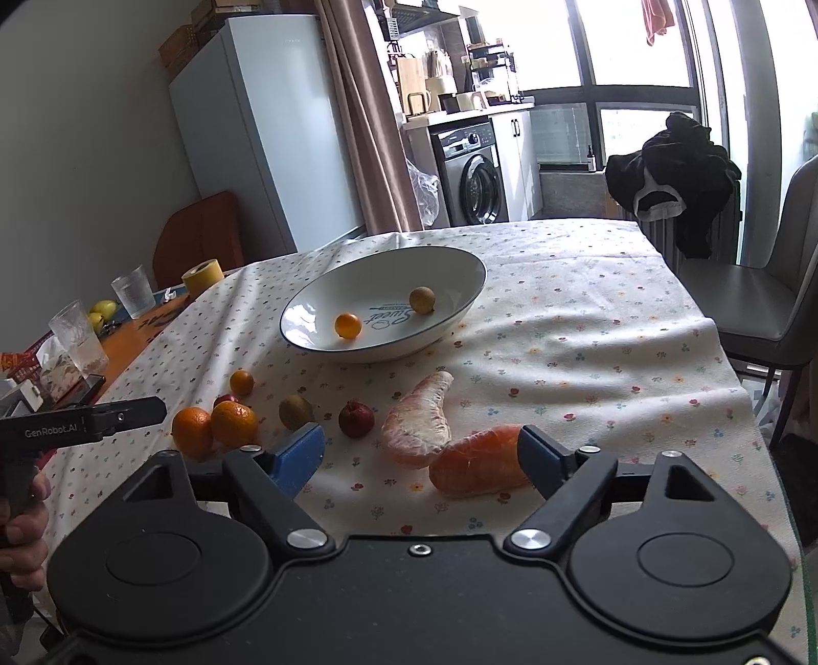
the dark red fruit located at (356,419) width = 2.5 cm.
depth at the small orange fruit located at (234,423) = 26.4 cm.
the yellow tape roll z distance from camera = 63.0 cm.
depth to the dark red fruit located at (356,419) = 26.1 cm.
